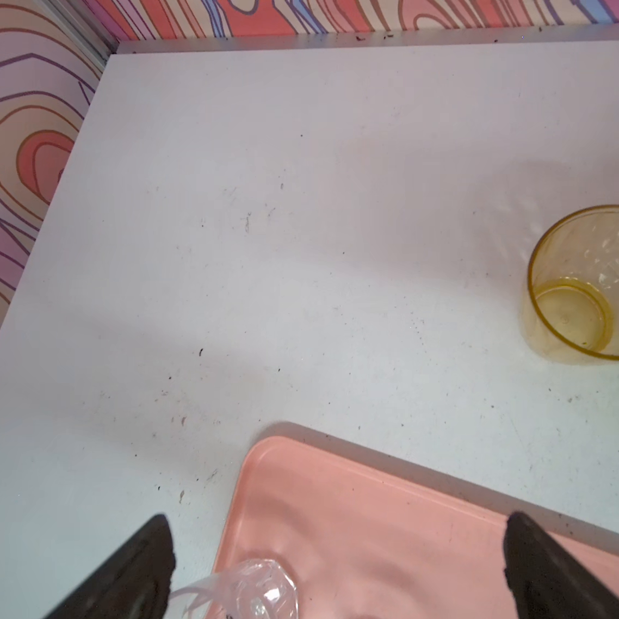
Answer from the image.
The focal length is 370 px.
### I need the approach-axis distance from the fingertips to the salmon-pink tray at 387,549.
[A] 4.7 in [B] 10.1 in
A

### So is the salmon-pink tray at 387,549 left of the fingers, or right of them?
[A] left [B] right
B

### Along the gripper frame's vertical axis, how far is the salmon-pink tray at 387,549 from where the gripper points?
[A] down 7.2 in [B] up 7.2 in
A

